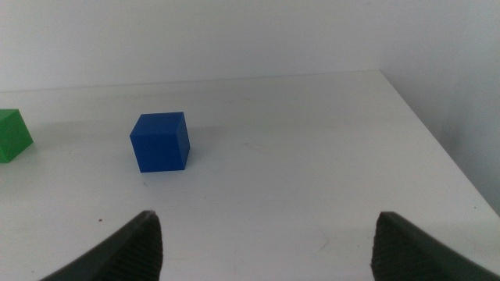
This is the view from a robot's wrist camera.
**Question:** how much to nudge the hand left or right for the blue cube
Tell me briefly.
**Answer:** Something like 4 inches left.

